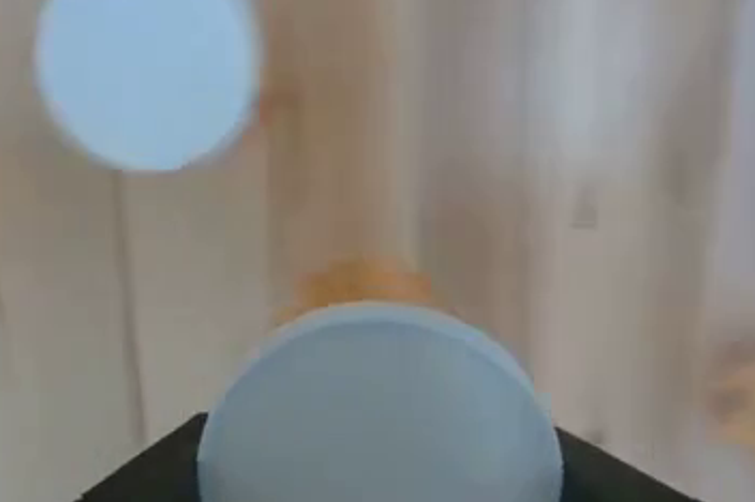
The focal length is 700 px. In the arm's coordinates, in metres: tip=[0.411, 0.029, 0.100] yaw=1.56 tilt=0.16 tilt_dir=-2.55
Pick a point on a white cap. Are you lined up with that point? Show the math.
White cap: at (380, 498)
Where the gripper would land: (364, 437)
Offset right in the picture ≈ 0.002 m
Offset up in the picture ≈ 0.003 m
Picture right, in the arm's axes = (cos(yaw), sin(yaw)) = (cos(1.56), sin(1.56)) = (0.011, 1.000)
Picture up, in the arm's axes = (-sin(yaw), cos(yaw)) = (-1.000, 0.011)
Move = offset right × picture right + offset up × picture up = 0.002 × (0.011, 1.000) + 0.003 × (-1.000, 0.011) = (-0.003, 0.002) m
Goal = tip + move = (0.411, 0.029) + (-0.003, 0.002) = (0.408, 0.031) m
Distance to move = √((-0.003)² + 0.002²) = 0.004 m
Lined up (within 0.02 m)? 0.004 < 0.02, so yes
